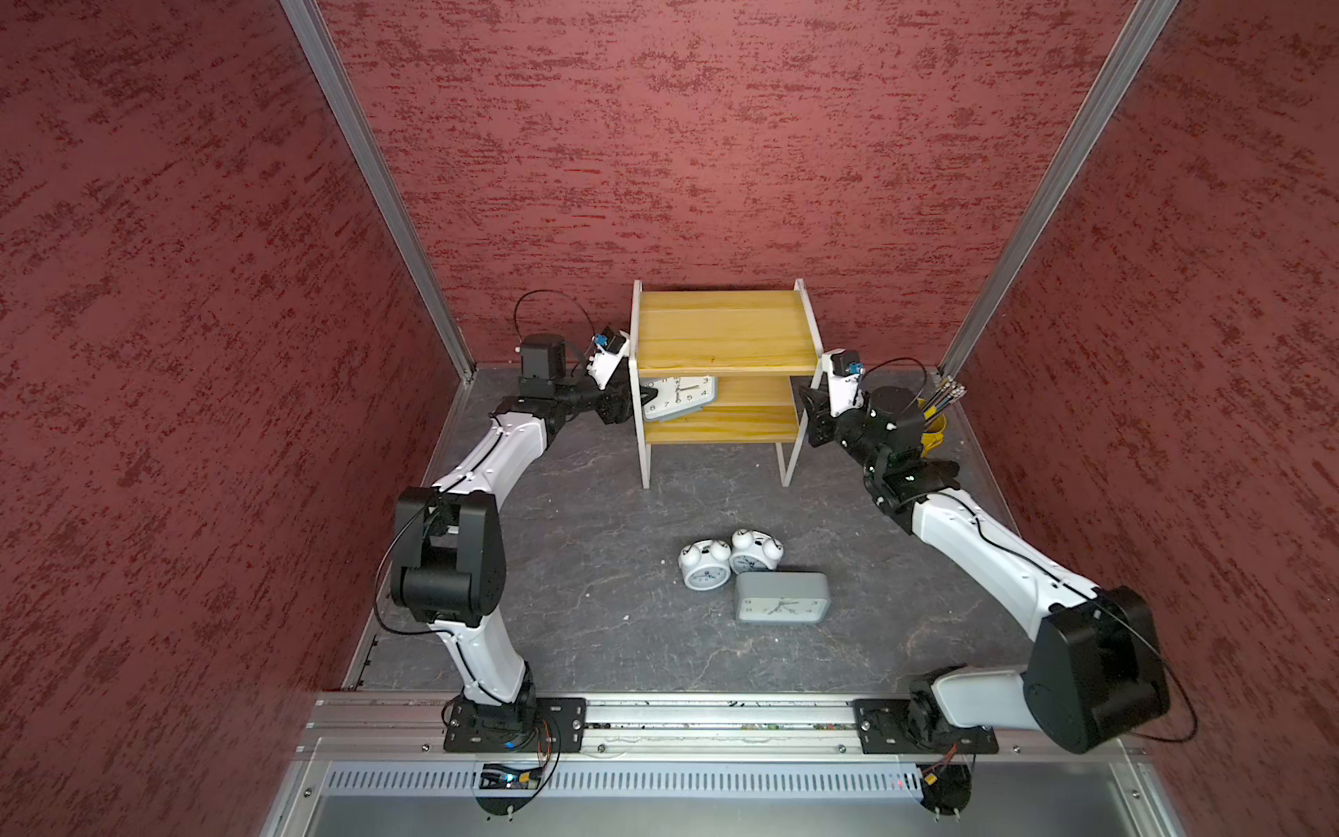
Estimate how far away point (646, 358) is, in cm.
78.4
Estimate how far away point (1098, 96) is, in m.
0.790
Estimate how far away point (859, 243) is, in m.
1.009
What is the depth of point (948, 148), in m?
0.868
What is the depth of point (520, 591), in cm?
88.7
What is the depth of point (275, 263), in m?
0.688
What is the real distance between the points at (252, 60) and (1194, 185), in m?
1.249
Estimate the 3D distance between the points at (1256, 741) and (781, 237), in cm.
96.7
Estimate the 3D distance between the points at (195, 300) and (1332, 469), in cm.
125.6
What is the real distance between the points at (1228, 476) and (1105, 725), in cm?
42.8
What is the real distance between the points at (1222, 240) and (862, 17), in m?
0.555
